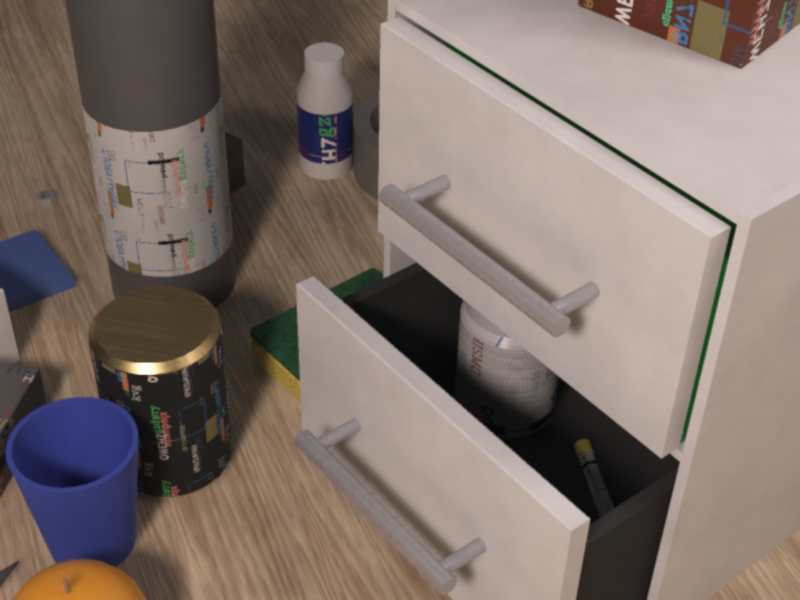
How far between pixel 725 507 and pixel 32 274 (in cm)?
51.2

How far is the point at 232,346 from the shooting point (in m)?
0.87

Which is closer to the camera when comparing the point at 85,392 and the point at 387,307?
the point at 387,307

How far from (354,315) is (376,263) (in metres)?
0.26

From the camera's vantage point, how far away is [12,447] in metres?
0.69

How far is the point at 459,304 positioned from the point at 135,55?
0.807ft

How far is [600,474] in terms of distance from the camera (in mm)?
766

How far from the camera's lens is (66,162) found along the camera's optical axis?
40.63 inches

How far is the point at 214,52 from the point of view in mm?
795

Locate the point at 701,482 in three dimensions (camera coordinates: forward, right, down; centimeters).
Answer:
(62.4, 14.6, 8.9)

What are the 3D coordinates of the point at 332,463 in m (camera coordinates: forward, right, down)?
(0.688, -0.036, 0.087)

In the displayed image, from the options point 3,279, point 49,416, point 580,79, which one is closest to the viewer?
point 580,79

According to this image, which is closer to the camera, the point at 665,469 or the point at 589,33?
the point at 589,33

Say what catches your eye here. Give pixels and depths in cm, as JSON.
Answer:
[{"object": "bottle", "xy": [325, 113], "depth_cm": 98.2}, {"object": "can", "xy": [166, 384], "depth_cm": 70.5}]

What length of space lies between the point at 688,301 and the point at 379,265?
1.387 feet

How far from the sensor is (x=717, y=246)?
0.52 metres

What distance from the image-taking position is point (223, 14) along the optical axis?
1.22 meters

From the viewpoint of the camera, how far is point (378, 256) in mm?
949
